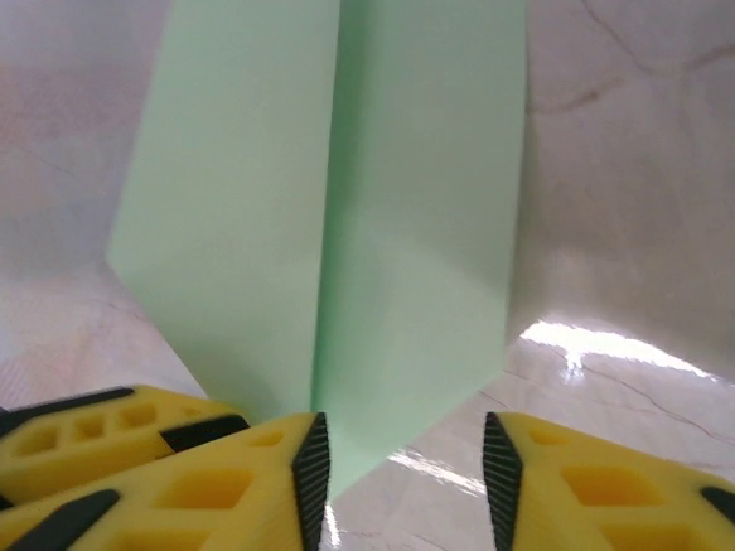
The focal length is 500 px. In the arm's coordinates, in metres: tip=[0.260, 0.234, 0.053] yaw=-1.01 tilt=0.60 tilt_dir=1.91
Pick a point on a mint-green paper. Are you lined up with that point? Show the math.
Mint-green paper: at (426, 138)
Going straight down, the gripper lands at: (499, 339)
Gap right in the image ≈ -0.021 m
Gap up in the image ≈ 0.050 m
Image right, in the arm's axes = (cos(yaw), sin(yaw)) = (cos(-1.01), sin(-1.01)) = (0.532, -0.847)
Image up, in the arm's axes = (-sin(yaw), cos(yaw)) = (0.847, 0.532)
Move = gap right × image right + gap up × image up = -0.021 × (0.532, -0.847) + 0.050 × (0.847, 0.532) = (0.031, 0.044) m
New position = tip + move = (0.260, 0.234) + (0.031, 0.044) = (0.291, 0.278) m
Distance to move = √(0.031² + 0.044²) = 0.054 m
Lined up (within 0.02 m)? 0.054 ≥ 0.02, so no
